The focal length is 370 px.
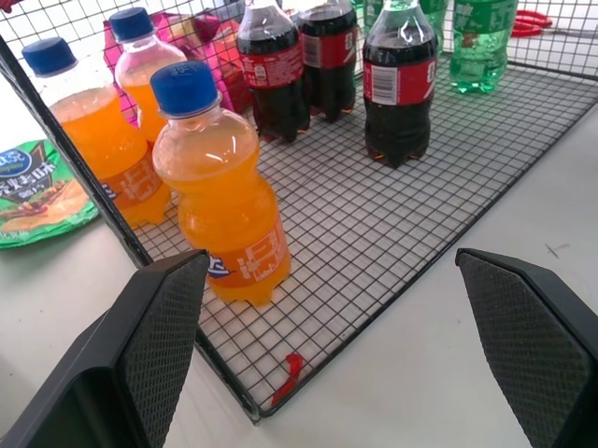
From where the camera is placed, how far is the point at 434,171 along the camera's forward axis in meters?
0.333

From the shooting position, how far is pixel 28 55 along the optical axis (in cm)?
23.5

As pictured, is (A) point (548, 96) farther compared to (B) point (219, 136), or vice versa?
(A) point (548, 96)

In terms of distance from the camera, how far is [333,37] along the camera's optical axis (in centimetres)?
35.2

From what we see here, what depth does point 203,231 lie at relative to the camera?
208mm

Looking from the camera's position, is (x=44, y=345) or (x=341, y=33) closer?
(x=44, y=345)

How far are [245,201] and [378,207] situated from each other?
144 mm

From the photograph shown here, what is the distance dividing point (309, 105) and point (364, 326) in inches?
10.67

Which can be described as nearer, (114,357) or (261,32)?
(114,357)

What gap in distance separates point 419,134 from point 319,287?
169 mm

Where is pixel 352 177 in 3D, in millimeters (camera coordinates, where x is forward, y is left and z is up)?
(345, -51, 46)

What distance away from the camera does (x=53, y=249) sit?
336 millimetres

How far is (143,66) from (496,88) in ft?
1.254

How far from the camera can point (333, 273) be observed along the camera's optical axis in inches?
10.54

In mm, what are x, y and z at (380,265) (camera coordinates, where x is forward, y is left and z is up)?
(264, -59, -28)

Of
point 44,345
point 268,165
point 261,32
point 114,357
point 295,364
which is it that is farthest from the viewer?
point 268,165

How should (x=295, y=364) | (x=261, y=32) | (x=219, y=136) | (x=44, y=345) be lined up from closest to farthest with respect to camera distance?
(x=219, y=136) < (x=295, y=364) < (x=44, y=345) < (x=261, y=32)

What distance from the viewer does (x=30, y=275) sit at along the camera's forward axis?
317 millimetres

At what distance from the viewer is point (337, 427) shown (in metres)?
0.192

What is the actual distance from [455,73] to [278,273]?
12.87 inches

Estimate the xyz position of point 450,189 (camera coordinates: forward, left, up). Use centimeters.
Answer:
(31.2, -13.0, 3.2)

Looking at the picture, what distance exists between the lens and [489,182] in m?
0.310

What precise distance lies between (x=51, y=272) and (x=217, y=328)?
174mm
